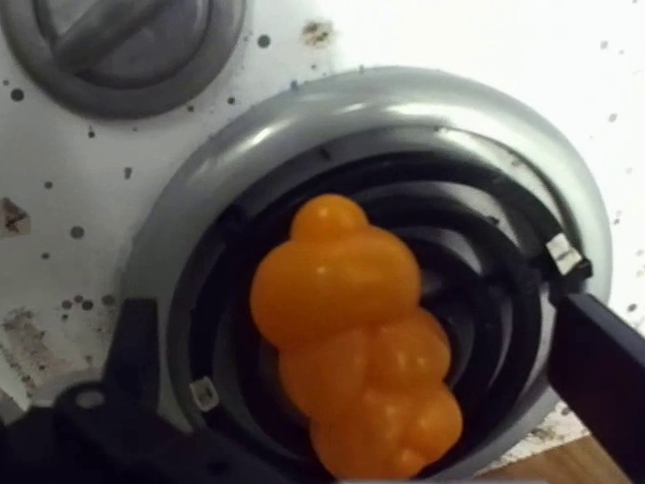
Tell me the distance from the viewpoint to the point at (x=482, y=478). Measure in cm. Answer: Approx. 24.3 cm.
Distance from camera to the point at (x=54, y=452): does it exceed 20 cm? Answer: No.
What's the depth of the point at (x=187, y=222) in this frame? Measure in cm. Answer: Approx. 17.1 cm.
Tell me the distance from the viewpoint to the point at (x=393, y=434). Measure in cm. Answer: Approx. 16.9 cm.
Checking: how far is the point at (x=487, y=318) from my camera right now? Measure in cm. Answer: Approx. 19.6 cm.
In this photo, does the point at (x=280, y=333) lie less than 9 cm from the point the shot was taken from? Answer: No.
